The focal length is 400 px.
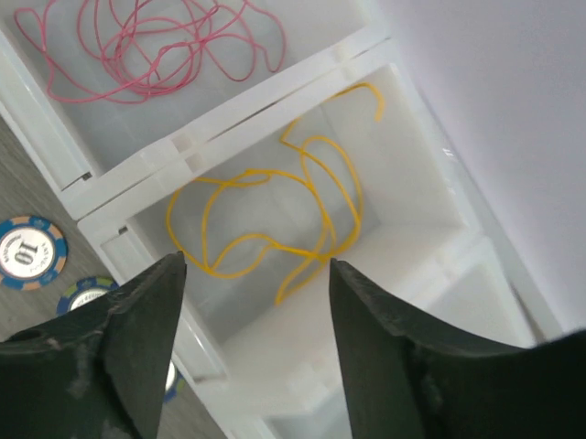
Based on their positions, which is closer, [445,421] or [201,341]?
[445,421]

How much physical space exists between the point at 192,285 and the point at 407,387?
190 mm

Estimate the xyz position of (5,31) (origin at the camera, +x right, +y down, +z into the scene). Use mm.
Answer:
(-129, -85, 167)

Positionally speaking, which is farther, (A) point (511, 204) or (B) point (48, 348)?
(A) point (511, 204)

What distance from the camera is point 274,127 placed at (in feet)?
0.596

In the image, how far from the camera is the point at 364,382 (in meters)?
0.098

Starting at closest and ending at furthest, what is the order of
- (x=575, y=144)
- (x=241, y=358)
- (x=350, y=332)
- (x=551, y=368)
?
1. (x=551, y=368)
2. (x=350, y=332)
3. (x=241, y=358)
4. (x=575, y=144)

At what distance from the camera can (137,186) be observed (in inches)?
6.48

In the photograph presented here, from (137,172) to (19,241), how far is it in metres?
0.097

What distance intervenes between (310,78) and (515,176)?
22.1 centimetres

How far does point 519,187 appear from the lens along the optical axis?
0.332m

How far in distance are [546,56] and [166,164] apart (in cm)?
23.7

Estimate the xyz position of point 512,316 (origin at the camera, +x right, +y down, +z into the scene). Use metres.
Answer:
(0.131, 0.059, 0.246)

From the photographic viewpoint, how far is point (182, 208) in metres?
0.238

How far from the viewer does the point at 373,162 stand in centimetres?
26.0

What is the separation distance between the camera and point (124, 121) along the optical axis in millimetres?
223

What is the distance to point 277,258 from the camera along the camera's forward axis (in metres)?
0.265
